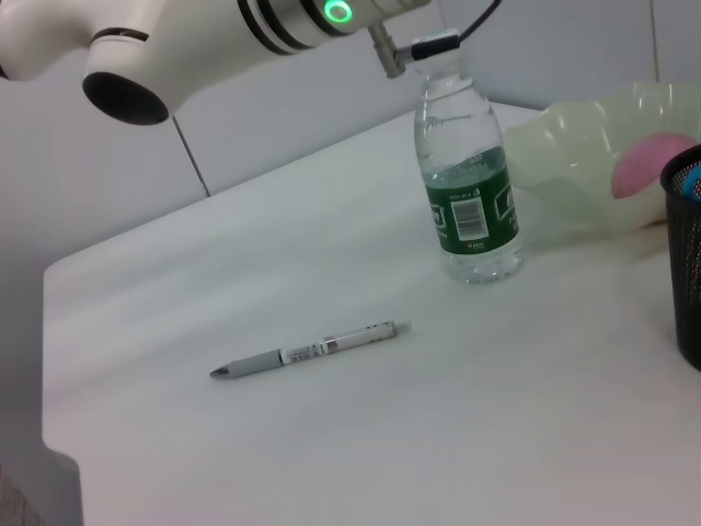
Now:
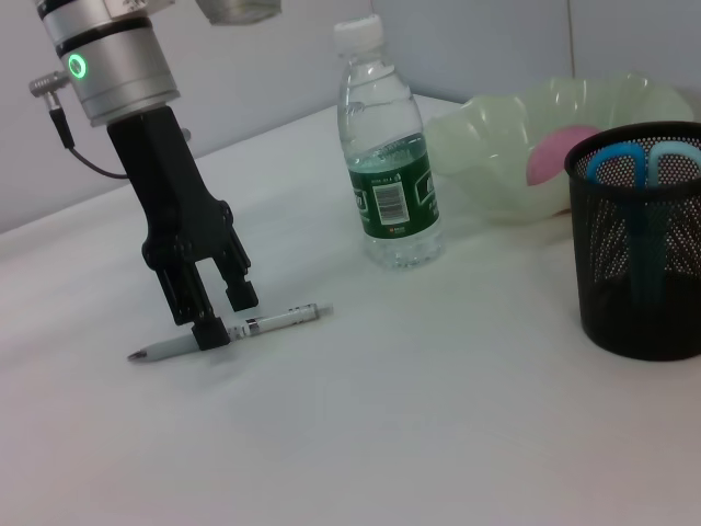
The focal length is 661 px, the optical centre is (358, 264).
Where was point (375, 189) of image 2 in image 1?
[453, 204]
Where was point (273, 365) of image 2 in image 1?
[352, 384]
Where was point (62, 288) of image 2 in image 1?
[145, 303]
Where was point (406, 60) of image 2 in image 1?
[477, 67]
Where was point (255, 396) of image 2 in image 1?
[336, 416]
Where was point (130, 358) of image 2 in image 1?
[212, 375]
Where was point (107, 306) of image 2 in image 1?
[188, 321]
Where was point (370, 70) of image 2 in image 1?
[448, 84]
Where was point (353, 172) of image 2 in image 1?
[430, 188]
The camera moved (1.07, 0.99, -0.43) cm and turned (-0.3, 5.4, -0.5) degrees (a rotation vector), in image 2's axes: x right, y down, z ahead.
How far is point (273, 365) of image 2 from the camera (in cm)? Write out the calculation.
Same point in image 1: (352, 384)
Lens distortion: small
With the camera's turn undone = (352, 384) rotated by (0.3, -5.4, 0.5) degrees = (288, 381)
Shift in y = 381 − 365 = 16 px
Pixels from centre = 381 − 264 = 117 px
Depth = (focal length × move down − pixels from centre × move ahead) ÷ shift = (661 × 0.99 − 117 × (-0.43)) ÷ 16 = (654.39 − (-50.31)) ÷ 16 = 704.7 ÷ 16 = 44.0 cm
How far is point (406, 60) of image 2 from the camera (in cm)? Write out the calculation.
Same point in image 1: (477, 67)
Lens distortion: small
With the camera's turn undone = (477, 67) rotated by (0.3, -5.4, 0.5) degrees = (415, 66)
Shift in x = 415 − 406 = 9 px, too small to triangulate
Estimated depth ≈ 93.0 cm
